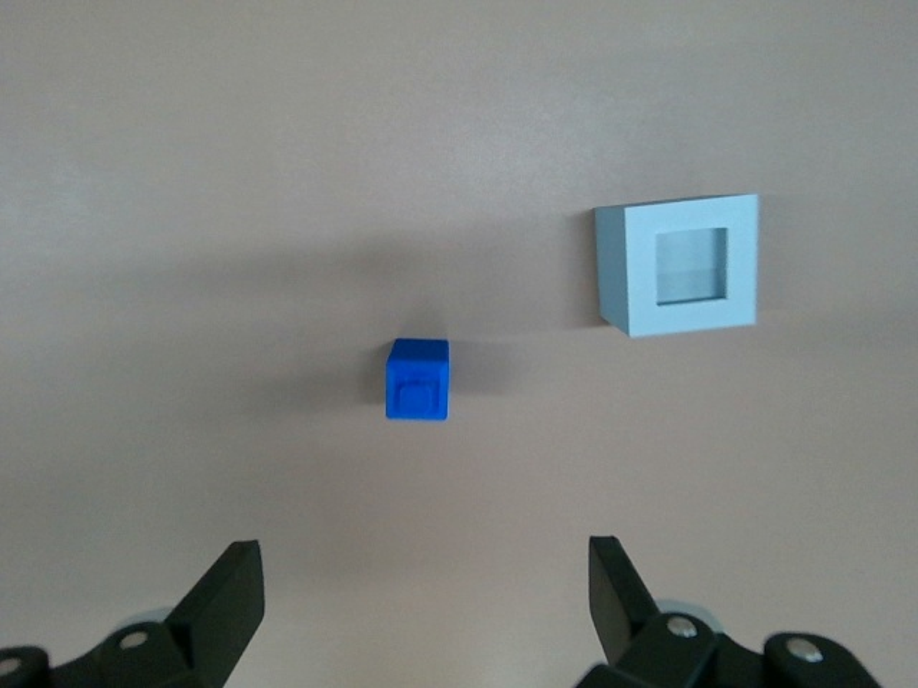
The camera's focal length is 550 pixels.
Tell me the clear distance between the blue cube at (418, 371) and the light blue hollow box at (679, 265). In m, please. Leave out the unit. 0.12
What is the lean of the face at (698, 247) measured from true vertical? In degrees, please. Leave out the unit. 80
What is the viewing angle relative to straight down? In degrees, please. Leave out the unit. 14
